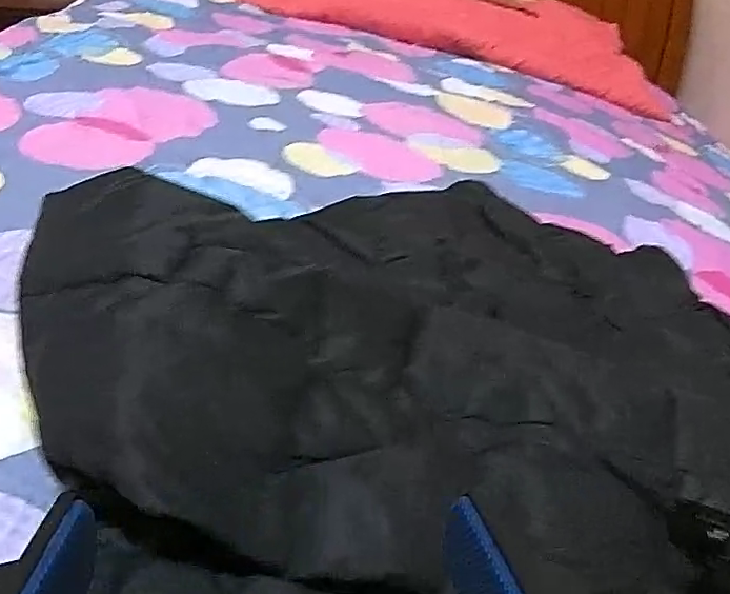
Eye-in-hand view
Q: Looking at this photo, what's the depth of the surface at column 634, row 230?
A: Roughly 62.0 cm
Q: Is the surface at column 121, row 70 nearer to the point the photo was taken from than the surface at column 296, row 223? Answer yes or no.
A: No
Q: At what distance from the camera does the surface at column 149, row 555 appear?
A: Roughly 17.4 cm
